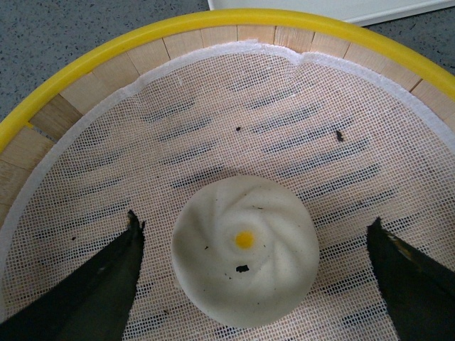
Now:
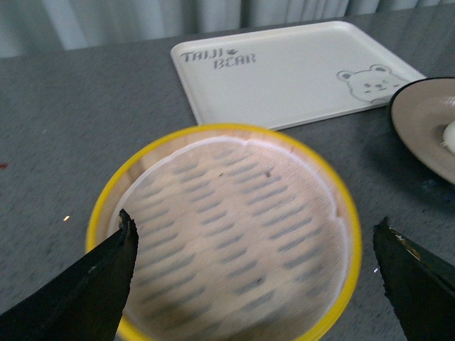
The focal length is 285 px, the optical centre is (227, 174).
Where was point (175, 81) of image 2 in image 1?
out of view
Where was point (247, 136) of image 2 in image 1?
[306, 44]
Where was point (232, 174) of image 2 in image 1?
[262, 128]
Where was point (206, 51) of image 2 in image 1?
out of view
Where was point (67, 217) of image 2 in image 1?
out of view
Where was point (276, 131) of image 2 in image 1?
[360, 28]
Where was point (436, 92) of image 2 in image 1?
out of view
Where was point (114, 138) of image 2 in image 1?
[63, 34]
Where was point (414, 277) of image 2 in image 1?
on the gripper
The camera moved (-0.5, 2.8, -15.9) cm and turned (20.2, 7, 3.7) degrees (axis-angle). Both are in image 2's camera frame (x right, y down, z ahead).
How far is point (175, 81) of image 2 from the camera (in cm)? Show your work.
Match in image 1: out of view, so can't triangulate
Depth ≈ 47.2 cm
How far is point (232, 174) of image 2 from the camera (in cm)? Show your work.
Match in image 1: (262, 128)
Lens distortion: small
Corrected for the turn = (262, 128) rotated by (-20.2, -7, -3.7) degrees = (227, 229)
Disparity in y = 229 - 174 = 55 px
Pixels from centre = 229 - 174 = 55 px
Depth = (focal length · move down - pixels from centre · move ahead) / disparity = (285 · 2.8 - 55 · (-15.9)) / 55 = (798 - (-874.5)) / 55 = 1672.5 / 55 = 30.4 cm
